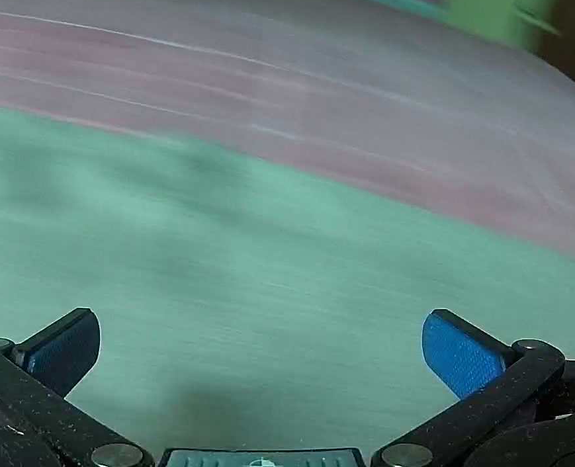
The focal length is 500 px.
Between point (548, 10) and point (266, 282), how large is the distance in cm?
251.0

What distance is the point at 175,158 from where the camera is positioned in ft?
1.088

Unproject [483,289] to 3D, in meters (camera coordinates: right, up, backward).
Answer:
(0.129, -0.038, -0.308)

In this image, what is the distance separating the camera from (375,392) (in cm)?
21.8

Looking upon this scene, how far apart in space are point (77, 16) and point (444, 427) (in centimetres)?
65.7

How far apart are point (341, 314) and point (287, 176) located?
0.131 metres

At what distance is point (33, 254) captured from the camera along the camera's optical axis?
0.230 meters

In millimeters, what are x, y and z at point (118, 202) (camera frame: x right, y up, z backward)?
(-101, 18, -283)

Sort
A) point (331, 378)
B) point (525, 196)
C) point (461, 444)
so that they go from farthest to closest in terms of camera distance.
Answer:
1. point (525, 196)
2. point (331, 378)
3. point (461, 444)

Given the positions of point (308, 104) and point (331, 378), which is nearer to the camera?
point (331, 378)

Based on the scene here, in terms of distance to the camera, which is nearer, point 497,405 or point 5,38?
point 497,405

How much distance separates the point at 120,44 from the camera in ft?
1.686

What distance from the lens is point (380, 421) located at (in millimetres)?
205

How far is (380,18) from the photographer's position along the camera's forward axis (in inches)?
41.98

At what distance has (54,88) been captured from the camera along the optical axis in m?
0.395

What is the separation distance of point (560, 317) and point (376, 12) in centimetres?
101.9

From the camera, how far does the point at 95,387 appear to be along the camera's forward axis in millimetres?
182
